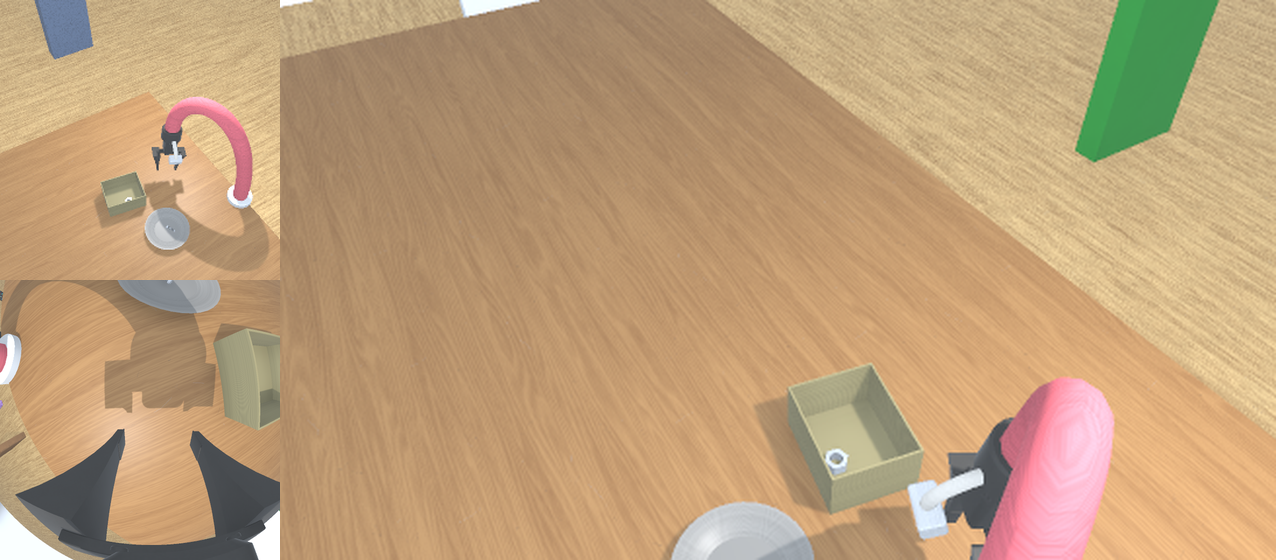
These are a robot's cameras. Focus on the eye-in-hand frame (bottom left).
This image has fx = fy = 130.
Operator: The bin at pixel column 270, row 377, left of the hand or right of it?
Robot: Right
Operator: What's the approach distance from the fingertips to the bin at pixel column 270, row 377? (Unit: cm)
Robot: 8.6 cm
